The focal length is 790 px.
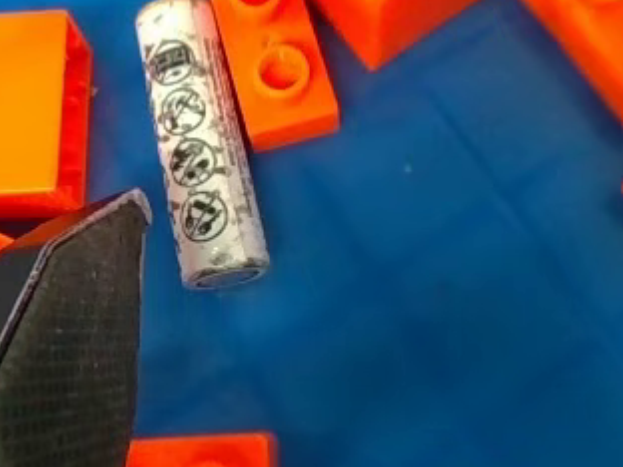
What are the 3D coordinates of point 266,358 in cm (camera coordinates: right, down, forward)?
(-0.7, 1.9, 12.5)

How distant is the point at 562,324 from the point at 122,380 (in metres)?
0.068

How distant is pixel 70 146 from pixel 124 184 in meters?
0.013

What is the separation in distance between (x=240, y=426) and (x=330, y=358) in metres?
0.017

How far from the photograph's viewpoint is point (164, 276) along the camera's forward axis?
5.08 inches

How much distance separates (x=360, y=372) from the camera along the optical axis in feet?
0.406

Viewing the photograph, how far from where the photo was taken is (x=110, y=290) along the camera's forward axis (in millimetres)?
94

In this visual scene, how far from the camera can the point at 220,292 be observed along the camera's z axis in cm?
12.8

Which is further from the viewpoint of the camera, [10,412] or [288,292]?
[288,292]

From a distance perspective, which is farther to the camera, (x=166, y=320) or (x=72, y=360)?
(x=166, y=320)

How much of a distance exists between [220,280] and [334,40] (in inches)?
1.86

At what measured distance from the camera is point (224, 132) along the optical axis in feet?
0.407

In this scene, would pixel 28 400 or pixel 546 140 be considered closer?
pixel 28 400

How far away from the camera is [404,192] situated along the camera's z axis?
0.130 metres

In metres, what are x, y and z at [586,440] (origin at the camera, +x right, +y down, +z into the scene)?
(0.041, 0.030, 0.122)

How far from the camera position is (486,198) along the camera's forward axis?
0.129 meters

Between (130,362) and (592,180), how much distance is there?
0.260 feet

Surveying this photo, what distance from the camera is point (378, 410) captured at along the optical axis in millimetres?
121

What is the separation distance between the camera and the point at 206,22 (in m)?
0.129

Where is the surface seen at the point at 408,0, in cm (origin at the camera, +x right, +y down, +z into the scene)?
(1.5, -3.7, 12.1)

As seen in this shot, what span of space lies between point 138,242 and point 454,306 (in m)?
0.050
